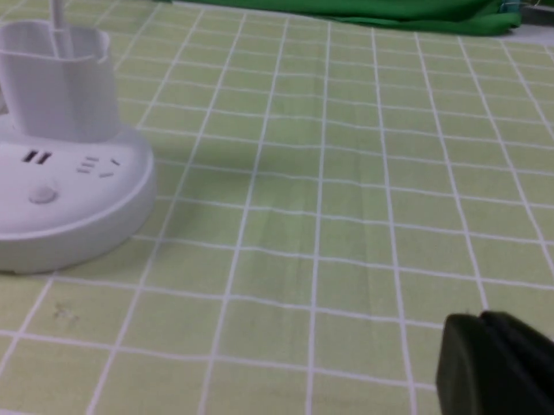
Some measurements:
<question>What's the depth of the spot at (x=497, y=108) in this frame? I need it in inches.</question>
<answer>19.0 inches or so.</answer>
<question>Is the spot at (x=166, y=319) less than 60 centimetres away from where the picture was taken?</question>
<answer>Yes</answer>
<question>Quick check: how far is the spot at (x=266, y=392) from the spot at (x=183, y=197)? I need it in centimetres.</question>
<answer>About 15.3 centimetres apart.</answer>
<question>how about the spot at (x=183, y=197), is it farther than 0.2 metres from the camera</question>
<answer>Yes</answer>
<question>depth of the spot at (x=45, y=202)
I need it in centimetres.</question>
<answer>Somewhere near 29.1 centimetres.</answer>
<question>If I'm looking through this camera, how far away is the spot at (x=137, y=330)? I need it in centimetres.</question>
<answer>Approximately 27.0 centimetres.</answer>
